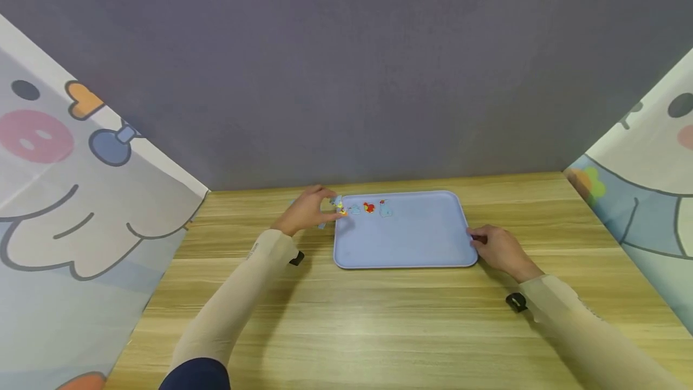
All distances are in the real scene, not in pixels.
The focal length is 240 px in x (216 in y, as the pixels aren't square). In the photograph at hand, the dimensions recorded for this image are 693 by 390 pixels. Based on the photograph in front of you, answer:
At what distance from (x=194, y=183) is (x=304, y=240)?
374mm

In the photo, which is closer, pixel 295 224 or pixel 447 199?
pixel 295 224

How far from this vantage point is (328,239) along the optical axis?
0.580 meters

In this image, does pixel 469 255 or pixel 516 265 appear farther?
pixel 469 255

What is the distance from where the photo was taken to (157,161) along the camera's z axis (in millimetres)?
581

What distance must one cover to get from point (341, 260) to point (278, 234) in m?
0.172

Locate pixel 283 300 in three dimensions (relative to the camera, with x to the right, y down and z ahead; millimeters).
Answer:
(-136, 243, 507)

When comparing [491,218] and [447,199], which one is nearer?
[491,218]

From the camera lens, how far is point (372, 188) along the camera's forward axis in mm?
708

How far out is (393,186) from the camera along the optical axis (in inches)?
27.97

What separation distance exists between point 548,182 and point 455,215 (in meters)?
0.261

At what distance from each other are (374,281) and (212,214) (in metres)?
0.496

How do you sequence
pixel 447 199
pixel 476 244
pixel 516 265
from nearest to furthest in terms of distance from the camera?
pixel 516 265 → pixel 476 244 → pixel 447 199

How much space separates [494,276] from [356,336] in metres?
0.297

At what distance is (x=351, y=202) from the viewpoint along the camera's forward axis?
65.0 centimetres

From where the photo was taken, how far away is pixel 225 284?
15.20 inches

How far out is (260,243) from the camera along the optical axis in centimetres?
43.3

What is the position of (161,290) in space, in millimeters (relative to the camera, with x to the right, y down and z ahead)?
(-423, 241, 553)

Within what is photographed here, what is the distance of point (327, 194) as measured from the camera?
542mm

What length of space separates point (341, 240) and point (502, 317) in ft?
1.143

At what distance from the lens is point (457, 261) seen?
50.4 cm

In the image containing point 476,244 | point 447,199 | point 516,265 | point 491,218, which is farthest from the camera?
point 447,199

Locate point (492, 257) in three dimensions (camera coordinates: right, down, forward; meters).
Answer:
(0.254, 0.123, 0.431)
